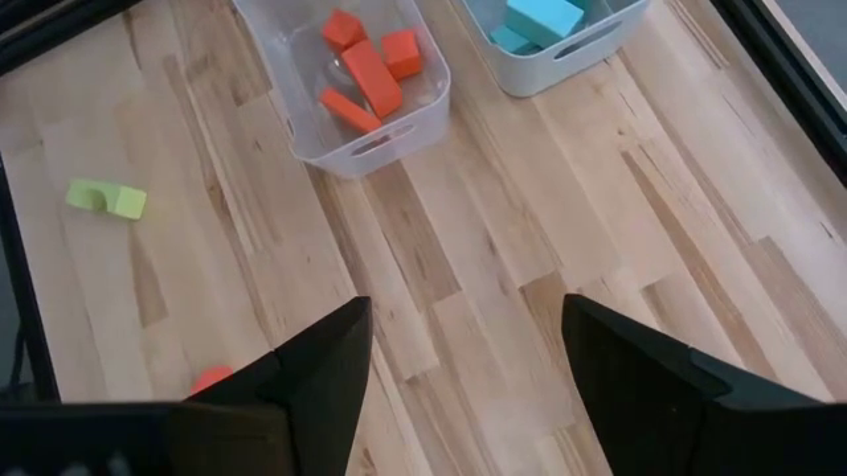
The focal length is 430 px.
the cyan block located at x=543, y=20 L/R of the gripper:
right
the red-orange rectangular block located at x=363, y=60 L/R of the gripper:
left
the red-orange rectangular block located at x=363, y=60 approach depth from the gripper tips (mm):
328
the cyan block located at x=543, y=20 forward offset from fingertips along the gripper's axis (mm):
309
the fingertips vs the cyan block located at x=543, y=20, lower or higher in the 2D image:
lower
